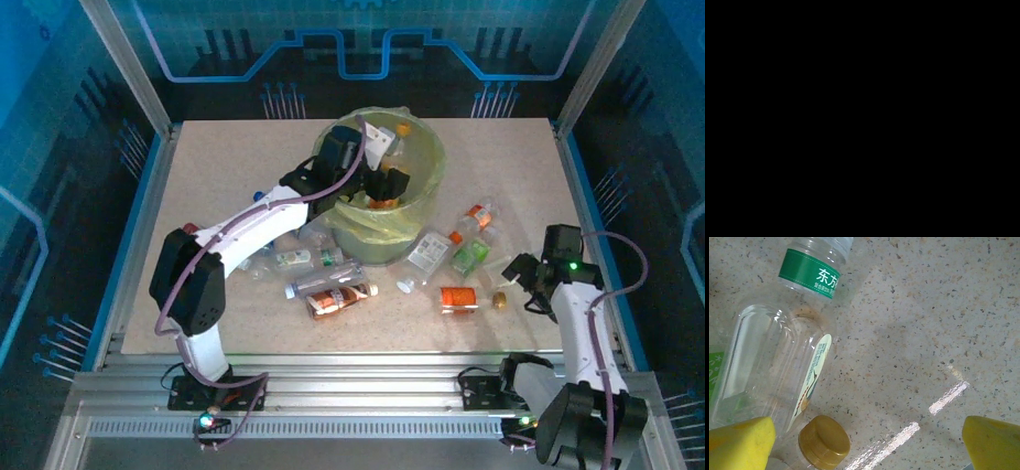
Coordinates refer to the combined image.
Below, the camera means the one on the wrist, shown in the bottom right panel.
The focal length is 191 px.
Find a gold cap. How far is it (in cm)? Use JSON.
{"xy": [824, 442], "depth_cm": 13.6}
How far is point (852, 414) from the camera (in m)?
0.175
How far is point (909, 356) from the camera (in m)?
0.162
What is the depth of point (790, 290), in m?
0.168
